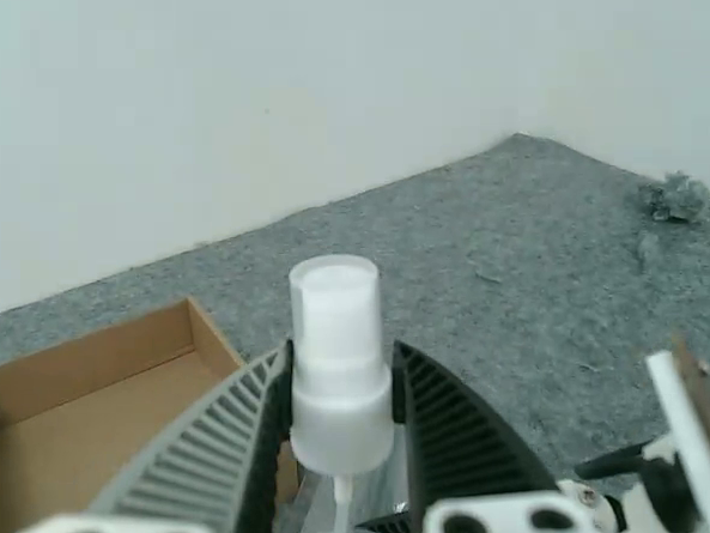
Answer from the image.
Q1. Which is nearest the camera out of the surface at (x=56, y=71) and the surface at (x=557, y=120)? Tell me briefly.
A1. Pretty sure it's the surface at (x=56, y=71).

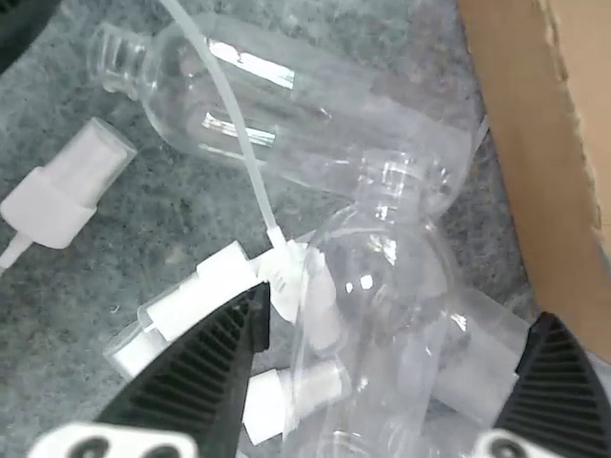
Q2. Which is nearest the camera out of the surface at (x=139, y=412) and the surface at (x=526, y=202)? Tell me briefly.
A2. Pretty sure it's the surface at (x=139, y=412).

